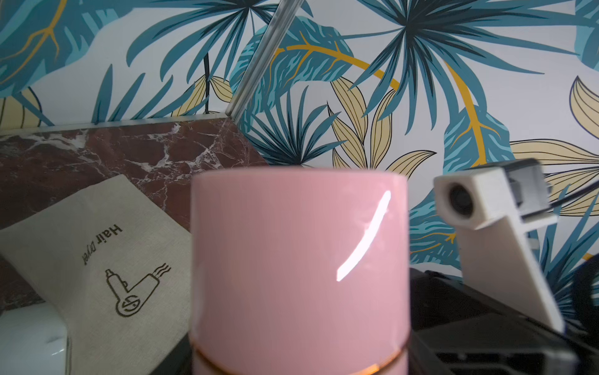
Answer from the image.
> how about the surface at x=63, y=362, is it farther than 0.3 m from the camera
No.
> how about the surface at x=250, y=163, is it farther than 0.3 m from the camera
Yes.
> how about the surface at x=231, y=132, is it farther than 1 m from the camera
No.
